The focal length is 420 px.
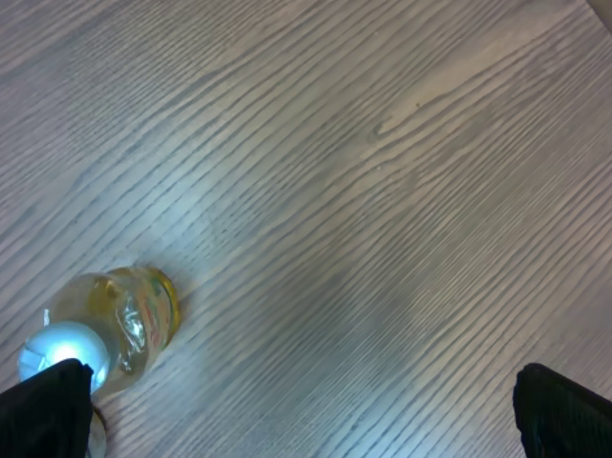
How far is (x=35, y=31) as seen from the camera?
12.48 inches

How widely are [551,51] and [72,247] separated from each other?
0.455 metres

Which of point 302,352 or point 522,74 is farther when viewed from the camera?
point 522,74

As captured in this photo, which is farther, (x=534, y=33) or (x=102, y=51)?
(x=534, y=33)

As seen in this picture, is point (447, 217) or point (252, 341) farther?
point (447, 217)

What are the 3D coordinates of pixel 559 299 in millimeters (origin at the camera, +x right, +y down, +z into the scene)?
(233, 64, 380)

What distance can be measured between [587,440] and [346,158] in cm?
29.9

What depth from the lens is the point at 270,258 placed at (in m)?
0.337

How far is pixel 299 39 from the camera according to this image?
1.156 feet

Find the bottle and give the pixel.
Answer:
(114, 321)

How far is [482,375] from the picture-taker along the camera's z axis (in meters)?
0.362

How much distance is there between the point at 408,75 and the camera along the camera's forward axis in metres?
0.368

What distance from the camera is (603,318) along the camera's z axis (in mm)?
387

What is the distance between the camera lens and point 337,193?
0.350 m

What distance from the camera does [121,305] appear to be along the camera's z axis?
21.9 cm

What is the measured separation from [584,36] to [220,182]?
14.90 inches

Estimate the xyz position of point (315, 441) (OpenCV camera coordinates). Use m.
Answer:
(0.007, 0.170, 0.334)

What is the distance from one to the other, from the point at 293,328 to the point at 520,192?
239 mm
